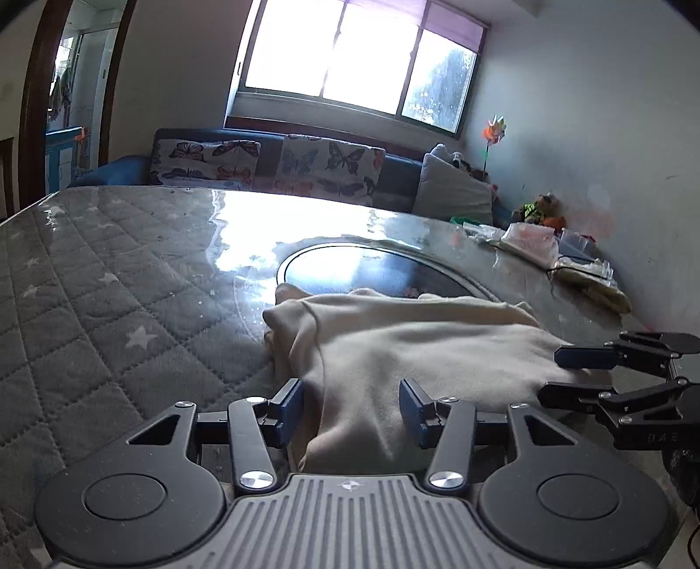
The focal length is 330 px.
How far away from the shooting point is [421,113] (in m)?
2.601

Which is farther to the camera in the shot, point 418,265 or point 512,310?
point 418,265

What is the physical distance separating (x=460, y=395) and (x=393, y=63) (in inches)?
121.14

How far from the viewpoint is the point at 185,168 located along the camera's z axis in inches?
57.47

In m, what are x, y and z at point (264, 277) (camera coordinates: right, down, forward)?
(-0.085, -0.029, 0.304)

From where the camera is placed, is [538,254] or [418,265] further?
[538,254]

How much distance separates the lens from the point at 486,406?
168 millimetres

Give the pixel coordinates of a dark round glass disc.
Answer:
(362, 267)

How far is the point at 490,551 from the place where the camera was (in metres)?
0.039

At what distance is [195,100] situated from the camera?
1.497m

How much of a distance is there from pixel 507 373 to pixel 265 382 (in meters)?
0.156

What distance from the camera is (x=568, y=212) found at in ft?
5.667

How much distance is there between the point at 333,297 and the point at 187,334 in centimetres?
10.9

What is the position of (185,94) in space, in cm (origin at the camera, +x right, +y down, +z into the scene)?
(-100.0, -127.7, 145.3)

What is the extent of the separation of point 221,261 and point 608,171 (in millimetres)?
2136

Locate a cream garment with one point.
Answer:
(416, 345)

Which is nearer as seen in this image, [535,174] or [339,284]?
[339,284]

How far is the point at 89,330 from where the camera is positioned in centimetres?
17.9

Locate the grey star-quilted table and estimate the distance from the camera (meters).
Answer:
(109, 280), 0.235 meters

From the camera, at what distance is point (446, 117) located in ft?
8.749
